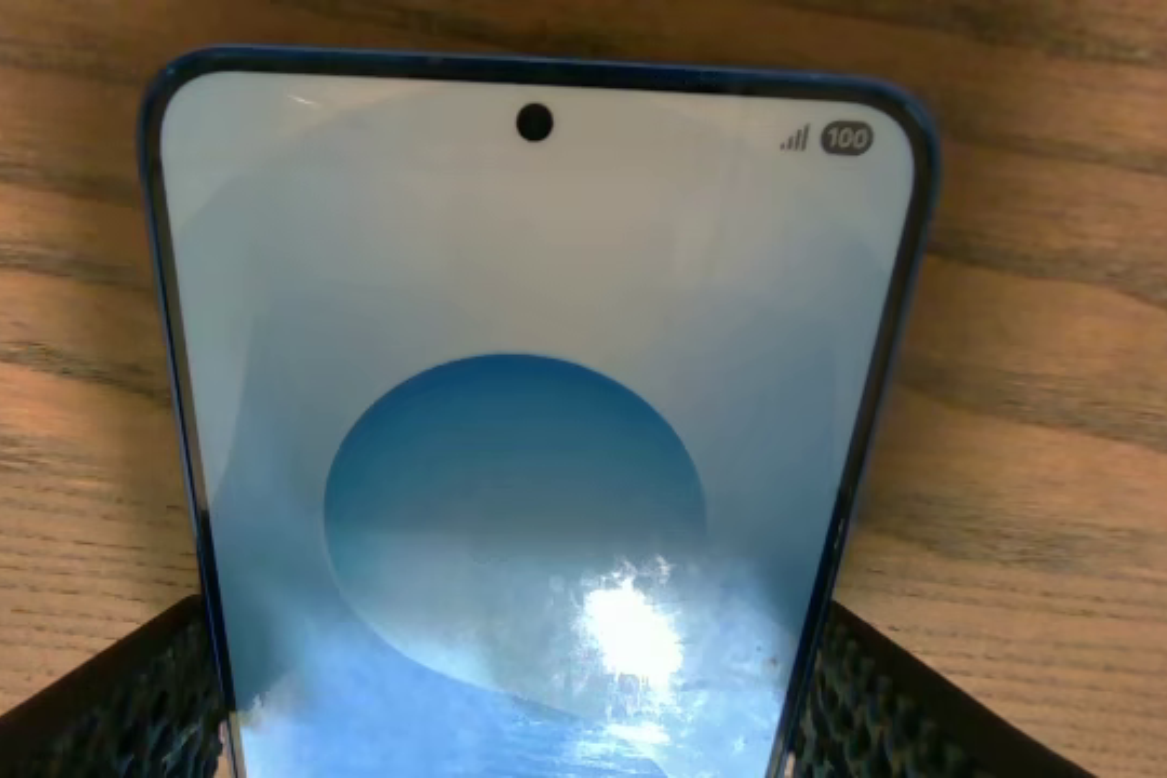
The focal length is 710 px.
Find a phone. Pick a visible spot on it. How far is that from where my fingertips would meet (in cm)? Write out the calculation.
Where the fingertips would meet: at (510, 638), depth ≈ 9.5 cm
Phone: at (534, 271), depth ≈ 7.2 cm
Forward = object depth − fingertip depth = 7.2 − 9.5 = -2.3 cm
Right of the fingertips ≈ 0.3 cm
Down from the fingertips ≈ -4.6 cm
Straight-line distance = √(forward² + right² + down²) = √((-2.3)² + 0.3² + (-4.6)²) = 5.2 cm
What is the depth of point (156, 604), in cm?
9.6
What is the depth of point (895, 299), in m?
0.074
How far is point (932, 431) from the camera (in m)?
0.085
